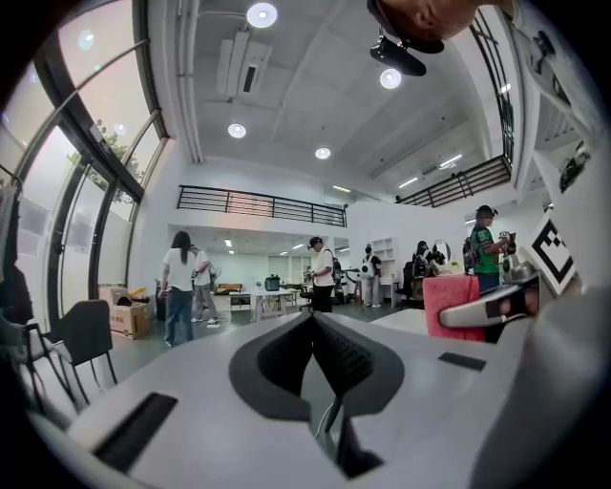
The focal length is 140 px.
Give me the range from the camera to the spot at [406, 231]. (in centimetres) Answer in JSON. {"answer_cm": 353}
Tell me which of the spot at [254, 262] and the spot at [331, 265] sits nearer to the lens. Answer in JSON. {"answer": "spot at [331, 265]"}
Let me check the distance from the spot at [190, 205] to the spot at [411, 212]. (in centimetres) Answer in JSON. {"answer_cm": 637}
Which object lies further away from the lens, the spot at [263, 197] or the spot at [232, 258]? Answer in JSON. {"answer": "spot at [232, 258]"}
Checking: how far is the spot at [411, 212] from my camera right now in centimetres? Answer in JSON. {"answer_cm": 339}
